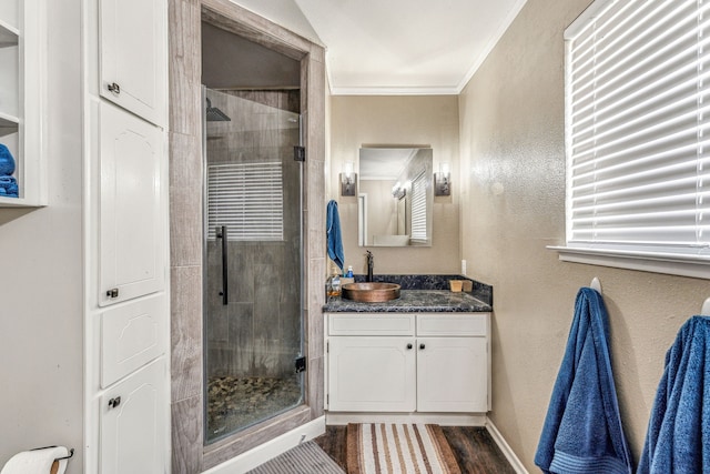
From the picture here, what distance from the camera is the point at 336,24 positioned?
2.14 m

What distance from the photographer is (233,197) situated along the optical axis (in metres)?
2.06

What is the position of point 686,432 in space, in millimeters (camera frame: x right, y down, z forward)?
(754, 444, 791)

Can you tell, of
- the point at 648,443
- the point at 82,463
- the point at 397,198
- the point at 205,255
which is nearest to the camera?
the point at 648,443

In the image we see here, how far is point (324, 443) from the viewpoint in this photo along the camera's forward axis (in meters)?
2.22

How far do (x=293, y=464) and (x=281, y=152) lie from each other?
189 centimetres

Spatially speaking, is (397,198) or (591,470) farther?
(397,198)

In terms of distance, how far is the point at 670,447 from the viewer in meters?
0.81

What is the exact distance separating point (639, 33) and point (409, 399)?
2205mm

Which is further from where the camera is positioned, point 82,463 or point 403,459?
point 403,459

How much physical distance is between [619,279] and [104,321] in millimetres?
1754

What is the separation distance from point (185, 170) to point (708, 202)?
1911mm

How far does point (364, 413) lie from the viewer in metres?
2.42

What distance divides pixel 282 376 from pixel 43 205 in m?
1.62

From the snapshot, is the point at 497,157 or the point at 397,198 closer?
the point at 497,157

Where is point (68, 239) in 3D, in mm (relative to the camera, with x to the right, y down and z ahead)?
(-933, 7, 1130)

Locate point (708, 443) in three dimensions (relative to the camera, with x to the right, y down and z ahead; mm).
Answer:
(775, 453, 762)

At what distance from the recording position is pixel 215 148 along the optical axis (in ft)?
6.48

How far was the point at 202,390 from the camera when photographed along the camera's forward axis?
5.90ft

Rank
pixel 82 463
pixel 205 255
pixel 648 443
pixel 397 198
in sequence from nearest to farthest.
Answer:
1. pixel 648 443
2. pixel 82 463
3. pixel 205 255
4. pixel 397 198

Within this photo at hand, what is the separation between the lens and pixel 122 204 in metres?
1.28

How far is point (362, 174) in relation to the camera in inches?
117

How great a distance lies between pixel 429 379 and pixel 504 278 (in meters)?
0.85
